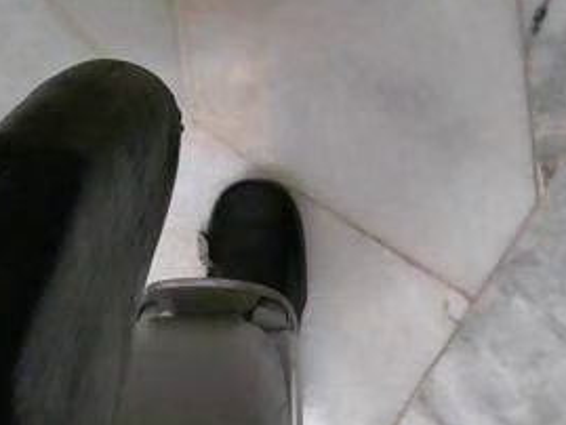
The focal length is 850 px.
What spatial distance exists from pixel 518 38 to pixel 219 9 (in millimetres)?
219

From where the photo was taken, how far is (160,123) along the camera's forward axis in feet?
0.323

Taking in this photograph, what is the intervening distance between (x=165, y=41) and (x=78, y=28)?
0.061m

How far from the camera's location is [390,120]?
62.0cm

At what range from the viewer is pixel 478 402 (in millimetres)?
652

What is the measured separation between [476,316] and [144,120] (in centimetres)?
57.7

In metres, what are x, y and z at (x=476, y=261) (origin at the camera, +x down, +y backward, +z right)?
(0.037, -0.632, 0.147)

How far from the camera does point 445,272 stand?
634mm

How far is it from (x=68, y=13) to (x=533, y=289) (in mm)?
396

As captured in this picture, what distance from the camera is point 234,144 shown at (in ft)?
2.047

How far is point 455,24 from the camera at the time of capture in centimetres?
61.0

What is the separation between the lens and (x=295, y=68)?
616mm

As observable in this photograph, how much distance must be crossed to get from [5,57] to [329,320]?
29.9 cm

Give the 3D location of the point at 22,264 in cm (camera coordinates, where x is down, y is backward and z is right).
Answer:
(0.4, -6.4, -1.9)

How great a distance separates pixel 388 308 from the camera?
63.8cm

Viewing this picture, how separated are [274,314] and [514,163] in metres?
0.310

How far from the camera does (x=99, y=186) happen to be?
2.96 inches

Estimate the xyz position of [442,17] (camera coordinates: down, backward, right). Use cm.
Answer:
(-14.3, -61.0, 11.7)
